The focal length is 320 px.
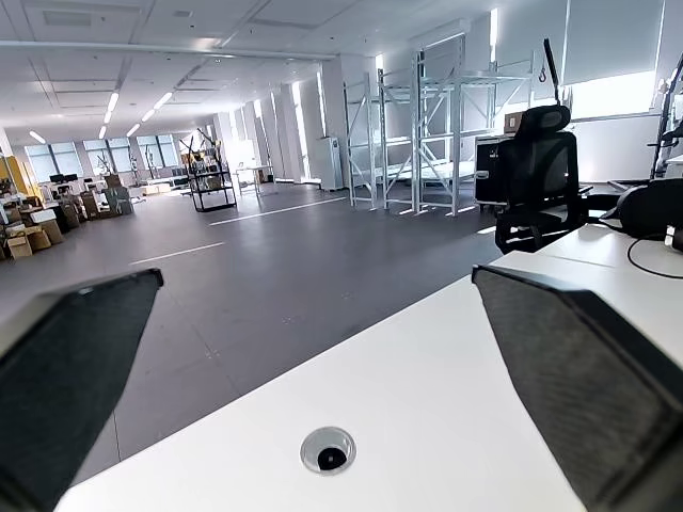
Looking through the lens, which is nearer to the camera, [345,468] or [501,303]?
[501,303]

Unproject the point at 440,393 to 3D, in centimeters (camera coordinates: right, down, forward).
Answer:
(13.5, 16.5, 44.1)

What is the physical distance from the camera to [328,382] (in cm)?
48.1

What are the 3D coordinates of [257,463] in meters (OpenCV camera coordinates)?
(-0.094, 0.216, 0.365)

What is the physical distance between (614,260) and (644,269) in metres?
0.067

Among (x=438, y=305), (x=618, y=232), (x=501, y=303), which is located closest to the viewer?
(x=501, y=303)

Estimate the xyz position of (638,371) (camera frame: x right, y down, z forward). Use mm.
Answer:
(43, 14, 46)

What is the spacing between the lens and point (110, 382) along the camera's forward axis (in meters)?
0.073

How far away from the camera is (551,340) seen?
6.3 centimetres

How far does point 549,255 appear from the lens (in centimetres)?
86.9

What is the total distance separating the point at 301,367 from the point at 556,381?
0.488 m

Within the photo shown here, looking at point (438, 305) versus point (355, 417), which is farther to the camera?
point (438, 305)

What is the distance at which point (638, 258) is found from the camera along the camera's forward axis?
777 millimetres

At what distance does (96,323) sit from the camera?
6.9 cm

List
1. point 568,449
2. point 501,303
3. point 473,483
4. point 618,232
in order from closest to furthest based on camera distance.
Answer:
point 568,449 → point 501,303 → point 473,483 → point 618,232

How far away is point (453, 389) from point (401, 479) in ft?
0.510

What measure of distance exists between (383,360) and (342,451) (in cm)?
17.8

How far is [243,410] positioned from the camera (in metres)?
0.443

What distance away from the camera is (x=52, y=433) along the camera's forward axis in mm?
54

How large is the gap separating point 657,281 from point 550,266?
0.648ft

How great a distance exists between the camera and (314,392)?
1.527ft

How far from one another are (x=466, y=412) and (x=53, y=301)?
438 mm

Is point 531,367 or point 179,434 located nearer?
point 531,367
